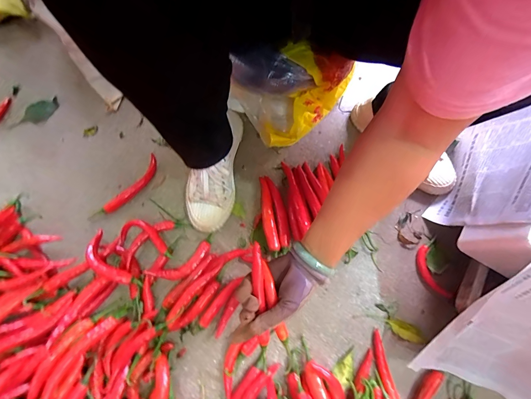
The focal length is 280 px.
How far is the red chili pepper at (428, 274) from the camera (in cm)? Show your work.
Endpoints: (421, 245), (449, 299)
True size ≈ 11.2 cm
Apparent size = √((449 - 421)² + (299 - 245)²) = 61 px
Distance from the camera = focal length × true size / apparent size = 280 × 11.2 / 61 = 51.4 cm
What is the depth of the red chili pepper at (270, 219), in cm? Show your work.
Endpoints: (260, 176), (274, 252)
True size ≈ 14.6 cm
Apparent size = √((274 - 260)² + (252 - 176)²) = 77 px
Distance from the camera = focal length × true size / apparent size = 280 × 14.6 / 77 = 53.1 cm
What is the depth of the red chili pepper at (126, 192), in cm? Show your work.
Endpoints: (153, 154), (94, 216)
True size ≈ 16.7 cm
Apparent size = √((153 - 94)² + (216 - 154)²) = 86 px
Distance from the camera = focal length × true size / apparent size = 280 × 16.7 / 86 = 54.4 cm
